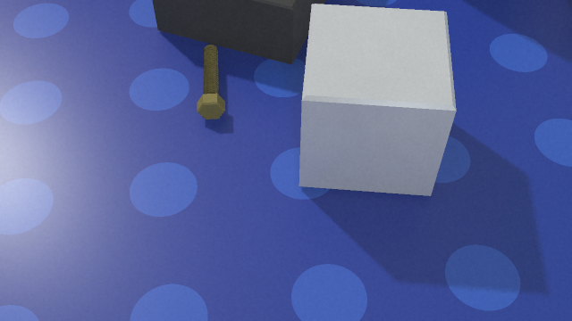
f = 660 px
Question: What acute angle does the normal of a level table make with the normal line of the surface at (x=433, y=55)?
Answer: 0 deg.

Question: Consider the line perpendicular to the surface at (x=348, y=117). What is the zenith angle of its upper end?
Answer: 90 deg.

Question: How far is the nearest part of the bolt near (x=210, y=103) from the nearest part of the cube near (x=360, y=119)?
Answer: 1.2 in.

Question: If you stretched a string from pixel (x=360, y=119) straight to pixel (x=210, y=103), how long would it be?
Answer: 2.7 in.

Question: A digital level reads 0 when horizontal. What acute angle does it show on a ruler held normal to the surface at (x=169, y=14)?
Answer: 0 deg.

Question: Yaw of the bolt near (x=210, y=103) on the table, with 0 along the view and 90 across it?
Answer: 4 deg.

